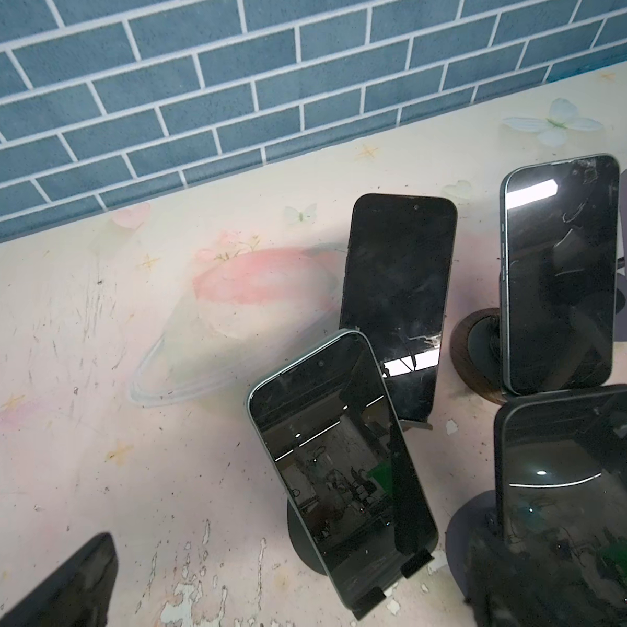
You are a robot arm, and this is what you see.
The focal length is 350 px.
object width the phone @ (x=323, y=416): 71 millimeters
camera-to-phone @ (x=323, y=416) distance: 180 millimeters
